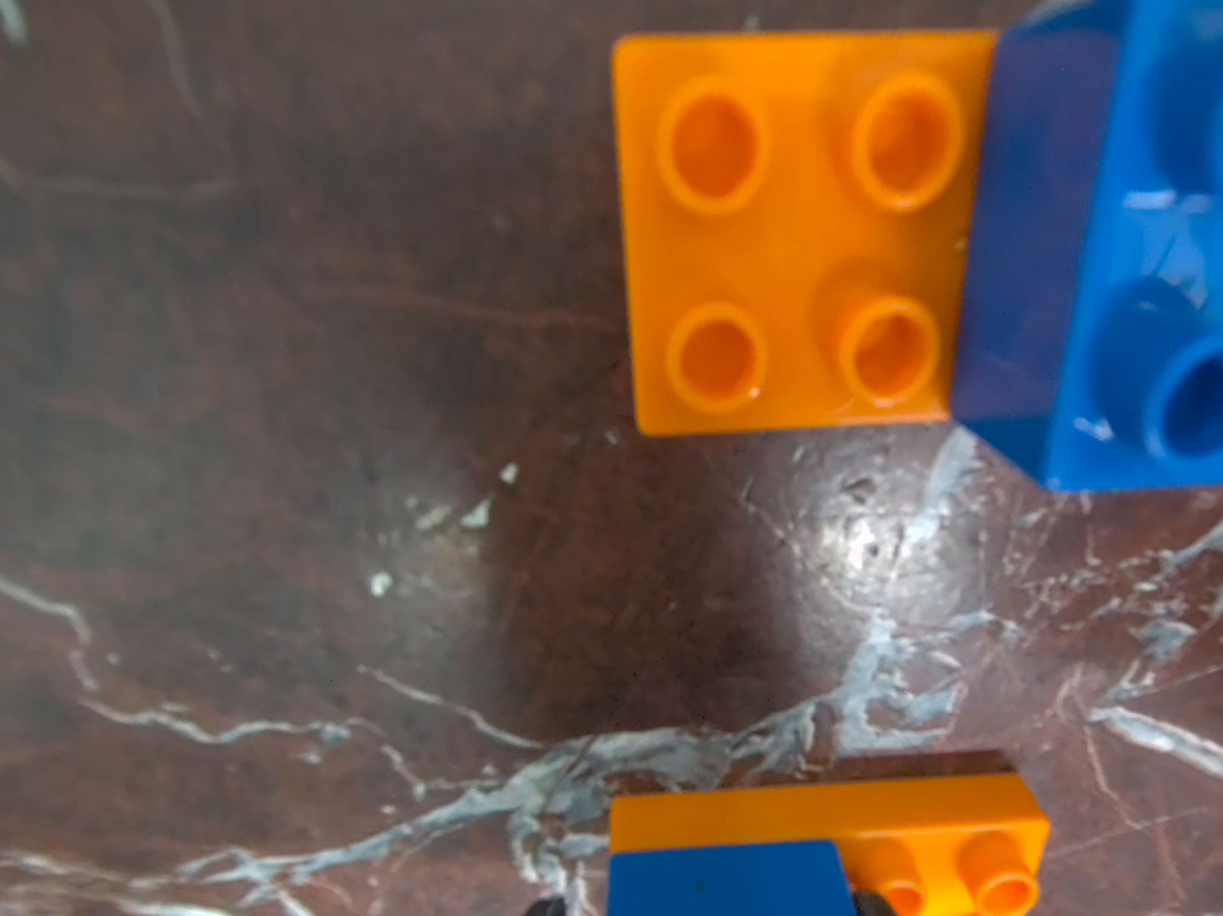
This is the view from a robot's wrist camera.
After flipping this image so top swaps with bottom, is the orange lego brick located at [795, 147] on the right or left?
Right.
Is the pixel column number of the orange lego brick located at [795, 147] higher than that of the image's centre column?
Yes.
